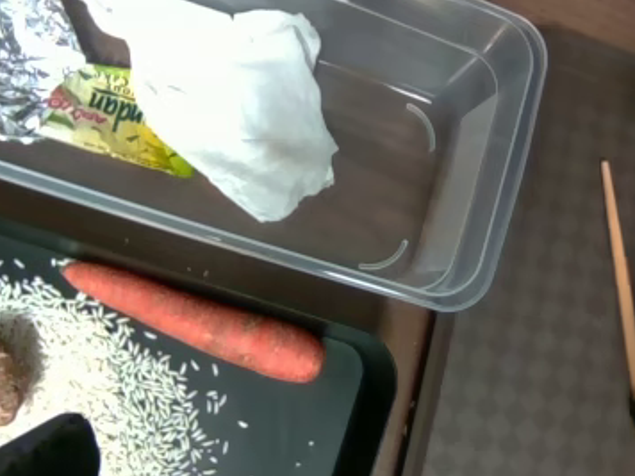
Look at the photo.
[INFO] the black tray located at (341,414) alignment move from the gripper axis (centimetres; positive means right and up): -1.7, -15.1
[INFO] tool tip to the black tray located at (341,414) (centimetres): 22.6
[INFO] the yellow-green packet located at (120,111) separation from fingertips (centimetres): 26.0
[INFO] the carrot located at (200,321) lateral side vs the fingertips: left
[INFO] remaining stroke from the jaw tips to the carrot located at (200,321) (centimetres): 16.5
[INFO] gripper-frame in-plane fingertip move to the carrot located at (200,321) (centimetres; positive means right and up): -8.4, -9.0
